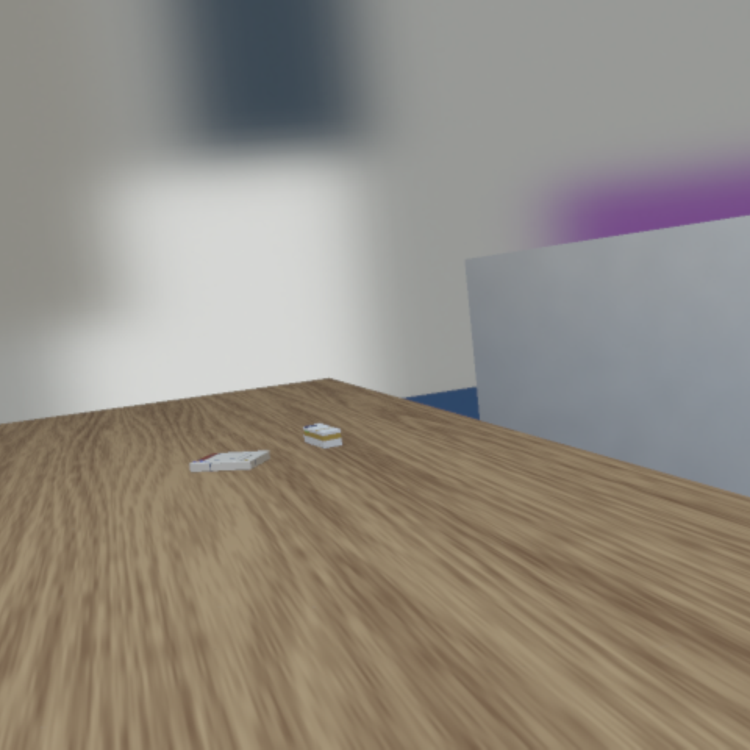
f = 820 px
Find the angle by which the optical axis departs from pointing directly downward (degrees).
84
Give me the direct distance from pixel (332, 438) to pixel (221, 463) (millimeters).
126
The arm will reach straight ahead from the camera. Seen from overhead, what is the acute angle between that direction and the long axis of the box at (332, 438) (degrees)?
25
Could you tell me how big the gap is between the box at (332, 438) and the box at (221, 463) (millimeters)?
60
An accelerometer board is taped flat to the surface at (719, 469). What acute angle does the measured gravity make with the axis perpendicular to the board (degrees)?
90
